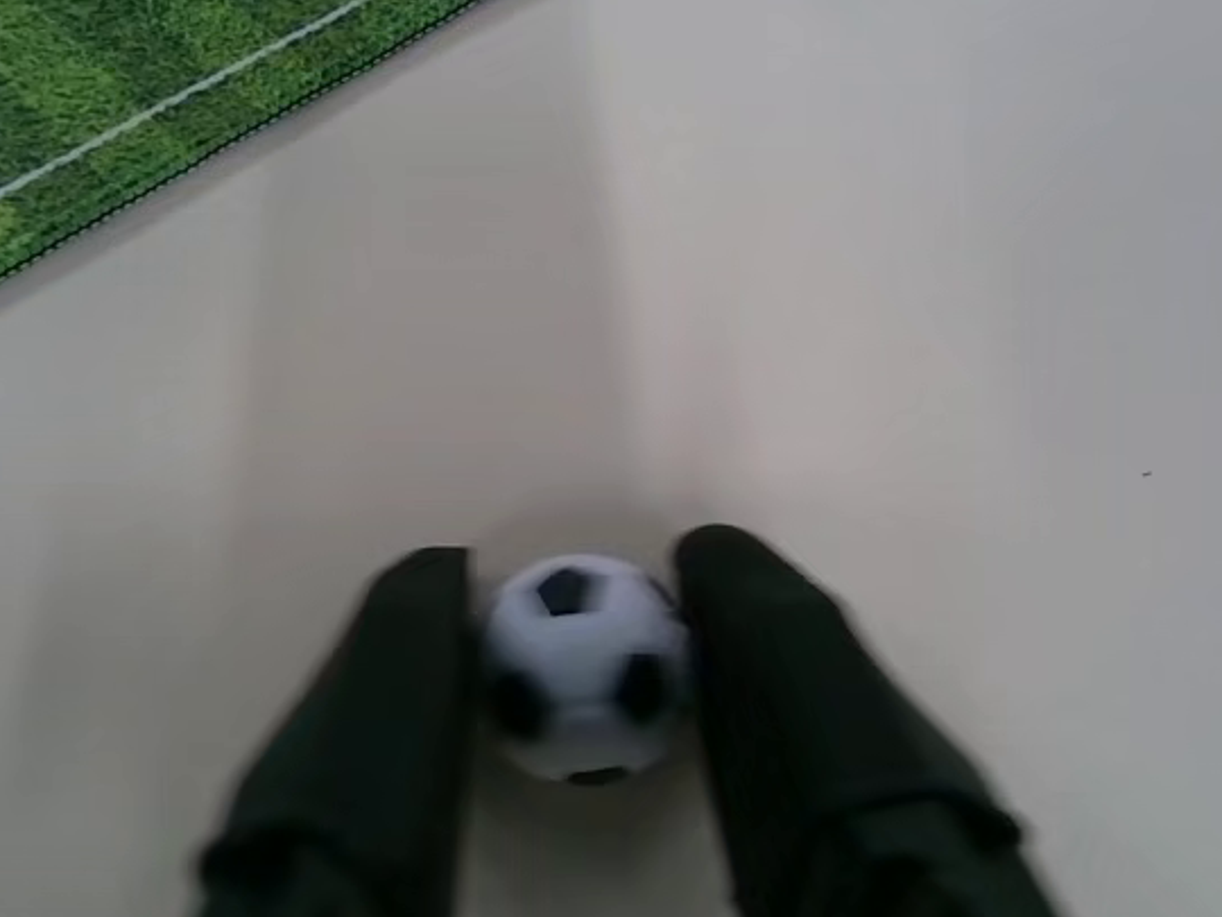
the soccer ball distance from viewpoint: 0.080 m.
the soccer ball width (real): 0.019 m.
